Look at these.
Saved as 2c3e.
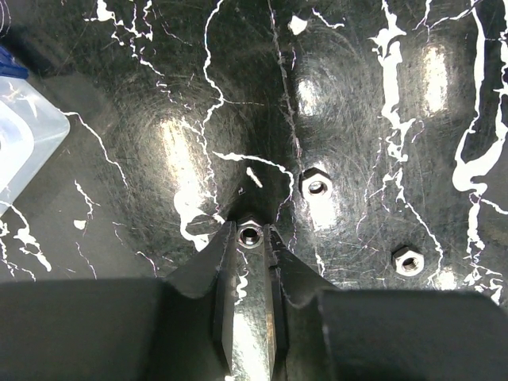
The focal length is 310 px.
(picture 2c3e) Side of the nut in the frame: right.
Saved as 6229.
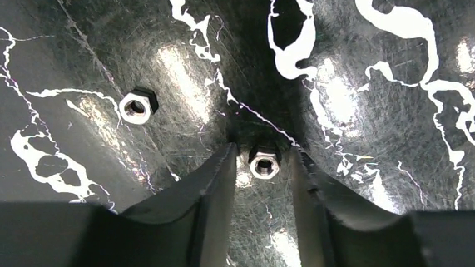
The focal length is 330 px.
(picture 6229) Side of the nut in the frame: left.
